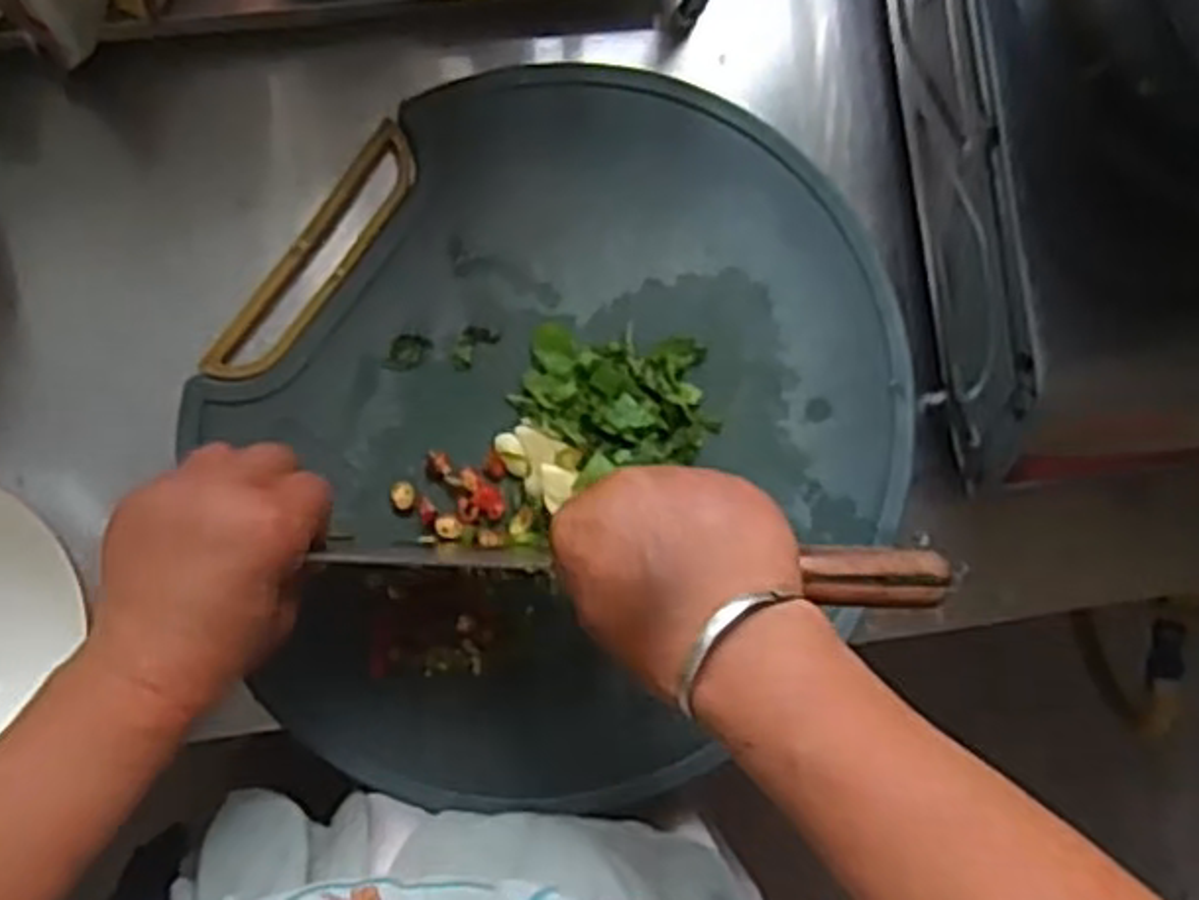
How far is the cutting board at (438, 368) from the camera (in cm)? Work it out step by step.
Opposite edges: (542, 65), (542, 811)
Actual size ≈ 35.8 cm
Size in the image = 811 − 65 = 746 px
Focal length ≈ 1230 px
Depth = focal length × actual size / size in the image = 1230 × 35.8 / 746 = 59.0 cm
